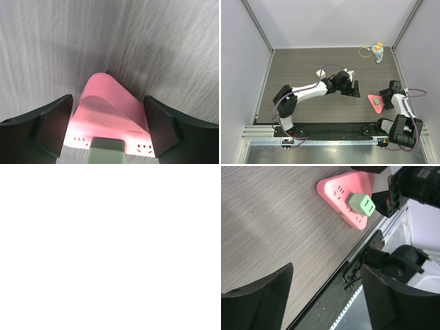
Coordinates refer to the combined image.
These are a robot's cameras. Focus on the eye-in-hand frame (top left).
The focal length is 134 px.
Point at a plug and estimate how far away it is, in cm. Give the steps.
Position in the image: (104, 150)
Endpoints: (88, 150), (124, 150)
Size in pixels = 124 − 88 = 36 px
Physical size ≈ 3.9 cm
Distance = focal length × physical size ÷ size in pixels = 134 × 3.9 ÷ 36 = 14.5 cm
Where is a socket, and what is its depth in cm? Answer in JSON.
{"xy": [109, 99], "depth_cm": 12.1}
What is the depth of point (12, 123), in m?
0.07
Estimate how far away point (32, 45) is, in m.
0.16
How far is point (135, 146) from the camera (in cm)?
15.5
